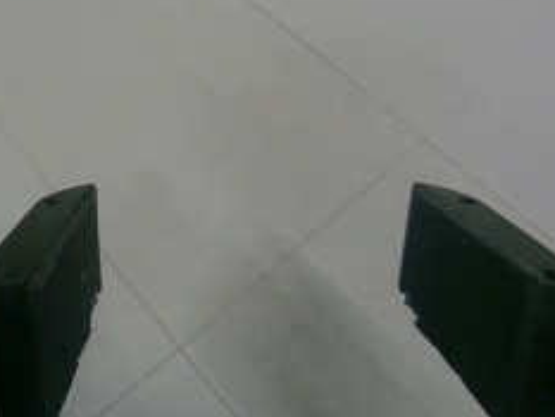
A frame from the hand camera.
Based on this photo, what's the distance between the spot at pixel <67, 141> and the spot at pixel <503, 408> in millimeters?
127
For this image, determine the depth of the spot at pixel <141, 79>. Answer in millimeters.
161
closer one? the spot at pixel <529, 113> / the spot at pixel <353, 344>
spot at pixel <353, 344>
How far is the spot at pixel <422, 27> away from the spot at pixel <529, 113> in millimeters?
44
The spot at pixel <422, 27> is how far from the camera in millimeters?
180
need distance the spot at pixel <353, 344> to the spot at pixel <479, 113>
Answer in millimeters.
83
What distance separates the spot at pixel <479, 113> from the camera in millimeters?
167
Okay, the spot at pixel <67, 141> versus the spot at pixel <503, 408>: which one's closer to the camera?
spot at pixel <503, 408>
